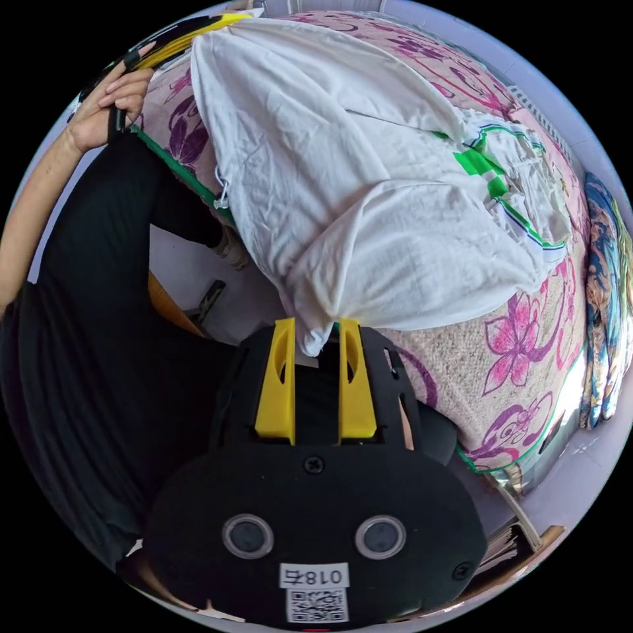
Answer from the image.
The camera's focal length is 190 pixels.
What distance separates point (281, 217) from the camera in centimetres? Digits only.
16.5
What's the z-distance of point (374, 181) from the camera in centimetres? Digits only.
13.4
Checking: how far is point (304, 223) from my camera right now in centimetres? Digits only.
16.1
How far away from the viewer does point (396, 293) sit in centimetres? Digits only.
15.6
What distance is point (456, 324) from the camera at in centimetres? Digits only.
15.9
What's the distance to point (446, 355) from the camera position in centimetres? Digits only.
17.1
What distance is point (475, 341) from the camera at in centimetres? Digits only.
15.8
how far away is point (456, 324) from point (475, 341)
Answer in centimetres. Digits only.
3.4
